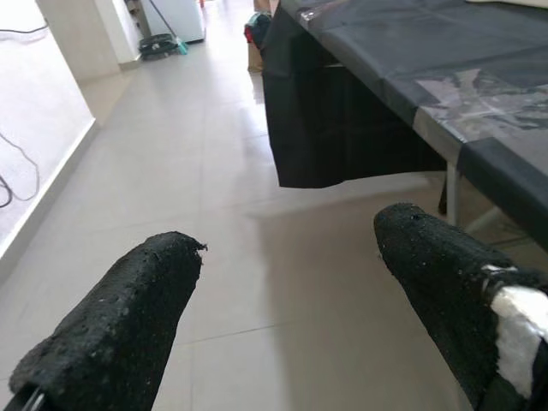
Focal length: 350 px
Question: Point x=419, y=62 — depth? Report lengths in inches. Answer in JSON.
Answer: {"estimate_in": 13.1}

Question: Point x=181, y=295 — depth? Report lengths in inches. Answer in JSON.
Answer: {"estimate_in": 3.6}

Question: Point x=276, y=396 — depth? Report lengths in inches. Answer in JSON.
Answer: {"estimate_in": 31.8}

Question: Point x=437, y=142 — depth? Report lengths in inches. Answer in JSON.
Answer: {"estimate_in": 10.0}

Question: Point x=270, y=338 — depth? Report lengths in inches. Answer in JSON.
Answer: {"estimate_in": 35.8}

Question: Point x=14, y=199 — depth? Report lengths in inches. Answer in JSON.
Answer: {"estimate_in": 52.1}

